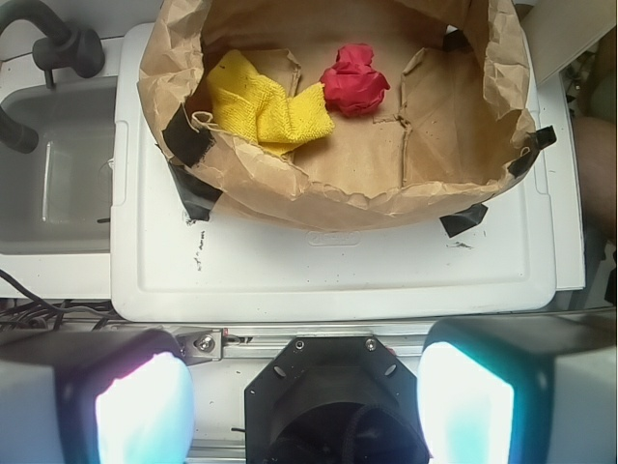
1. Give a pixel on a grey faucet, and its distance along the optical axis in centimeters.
<58, 43>, 28.2 cm
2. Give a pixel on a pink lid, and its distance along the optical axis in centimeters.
No pink lid in this image
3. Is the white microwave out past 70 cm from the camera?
No white microwave visible
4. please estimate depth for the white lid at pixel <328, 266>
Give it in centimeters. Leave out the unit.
28.8
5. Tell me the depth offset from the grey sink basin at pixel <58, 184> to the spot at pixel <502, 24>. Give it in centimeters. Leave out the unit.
-14.1
